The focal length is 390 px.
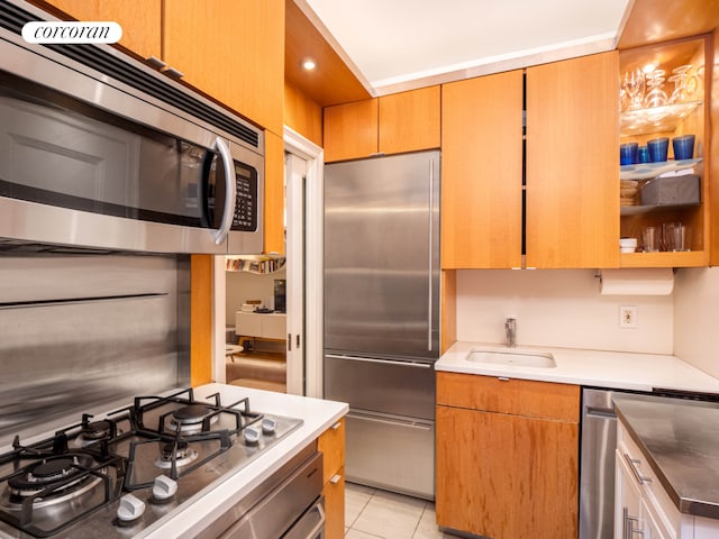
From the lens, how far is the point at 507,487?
1.88 metres

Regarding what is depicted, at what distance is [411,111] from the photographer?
2.27 metres

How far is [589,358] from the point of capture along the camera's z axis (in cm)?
207

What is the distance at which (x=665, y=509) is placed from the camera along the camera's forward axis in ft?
2.99

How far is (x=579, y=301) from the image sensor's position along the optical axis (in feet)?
7.57

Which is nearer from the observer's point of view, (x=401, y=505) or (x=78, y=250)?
(x=78, y=250)

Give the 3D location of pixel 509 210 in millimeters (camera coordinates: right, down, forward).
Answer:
(808, -318, 2096)

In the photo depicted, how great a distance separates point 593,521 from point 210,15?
8.01 feet

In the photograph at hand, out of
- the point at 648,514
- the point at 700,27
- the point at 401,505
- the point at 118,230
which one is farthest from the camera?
the point at 401,505

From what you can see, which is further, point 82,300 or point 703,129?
point 703,129

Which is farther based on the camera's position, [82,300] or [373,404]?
[373,404]

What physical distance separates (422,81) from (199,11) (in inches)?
57.4

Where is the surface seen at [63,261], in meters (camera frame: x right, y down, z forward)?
(-0.85, -0.02, 1.12)

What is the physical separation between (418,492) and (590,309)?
4.80 ft

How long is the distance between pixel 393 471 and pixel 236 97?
213 cm

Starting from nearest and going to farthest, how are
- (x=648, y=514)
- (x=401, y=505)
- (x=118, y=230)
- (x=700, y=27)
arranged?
(x=118, y=230) → (x=648, y=514) → (x=700, y=27) → (x=401, y=505)

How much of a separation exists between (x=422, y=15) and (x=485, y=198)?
0.97 meters

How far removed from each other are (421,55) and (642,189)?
4.57 ft

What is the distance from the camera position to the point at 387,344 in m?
2.32

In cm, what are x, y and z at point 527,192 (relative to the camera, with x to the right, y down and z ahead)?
(89, -41, 206)

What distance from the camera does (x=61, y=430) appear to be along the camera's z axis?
1035mm

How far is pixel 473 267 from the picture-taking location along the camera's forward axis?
2154mm

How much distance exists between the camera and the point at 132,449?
0.89 meters
